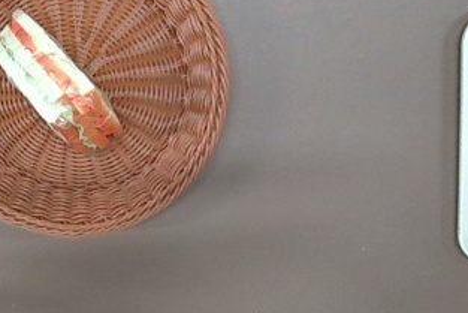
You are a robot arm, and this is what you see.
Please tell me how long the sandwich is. 142 mm
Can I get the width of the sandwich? 47 mm
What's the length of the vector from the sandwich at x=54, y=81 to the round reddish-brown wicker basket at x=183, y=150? 148 mm
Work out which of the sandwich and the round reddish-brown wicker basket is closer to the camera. The sandwich
